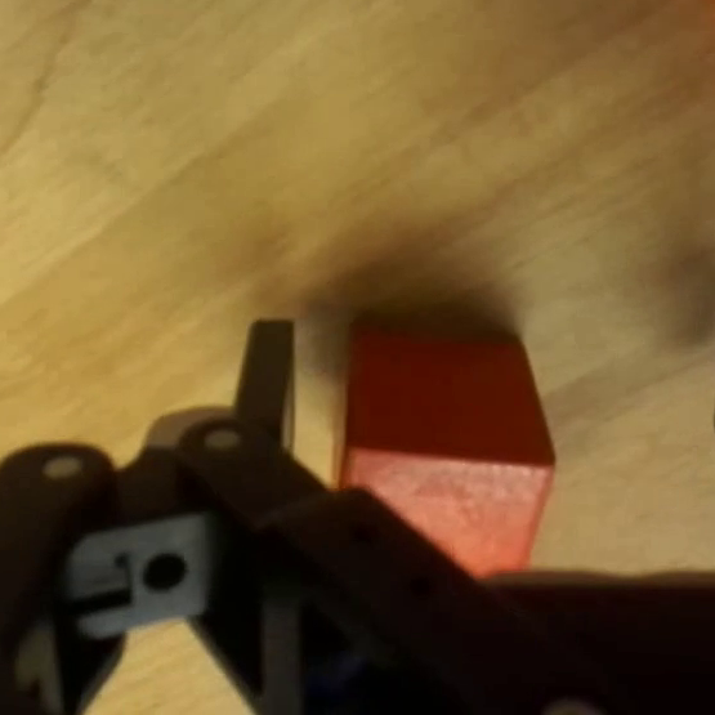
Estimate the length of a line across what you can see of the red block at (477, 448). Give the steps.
True size: about 3.3 cm
Edges: (342, 437), (554, 455)
Size in the image = sqrt((554 - 342)^2 + (455 - 437)^2) = 213 px
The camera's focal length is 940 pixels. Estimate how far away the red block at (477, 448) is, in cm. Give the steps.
Distance = focal length * true size / size in the image = 940 * 3.3 / 213 = 14.6 cm
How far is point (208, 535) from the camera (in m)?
0.113
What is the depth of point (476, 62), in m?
0.148
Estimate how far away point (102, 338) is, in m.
0.175
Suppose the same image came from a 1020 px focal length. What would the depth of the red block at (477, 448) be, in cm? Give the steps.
Distance = focal length * true size / size in the image = 1020 * 3.3 / 213 = 15.8 cm
